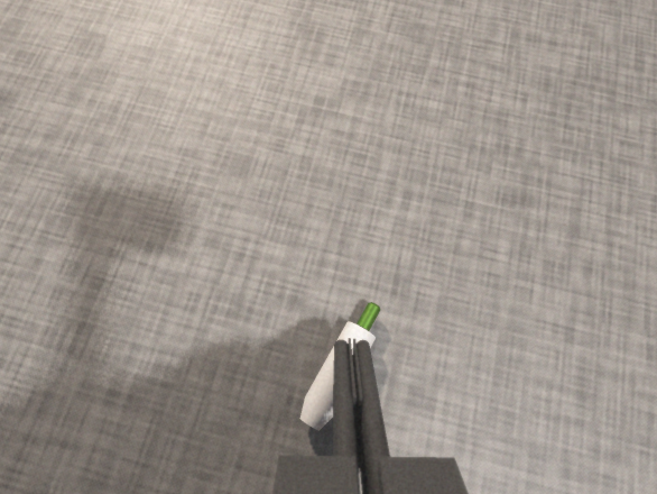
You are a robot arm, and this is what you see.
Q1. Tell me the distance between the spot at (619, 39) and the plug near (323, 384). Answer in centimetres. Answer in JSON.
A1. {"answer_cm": 22.0}

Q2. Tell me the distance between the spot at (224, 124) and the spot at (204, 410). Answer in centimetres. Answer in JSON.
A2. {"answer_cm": 12.2}

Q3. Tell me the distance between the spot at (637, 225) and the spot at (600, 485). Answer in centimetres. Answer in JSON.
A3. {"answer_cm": 10.6}

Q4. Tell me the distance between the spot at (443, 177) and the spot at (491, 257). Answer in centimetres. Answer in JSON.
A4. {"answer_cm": 4.0}

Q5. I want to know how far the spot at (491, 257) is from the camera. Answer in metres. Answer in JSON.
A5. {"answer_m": 0.170}

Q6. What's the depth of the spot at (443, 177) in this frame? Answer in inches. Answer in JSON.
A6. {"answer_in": 7.1}

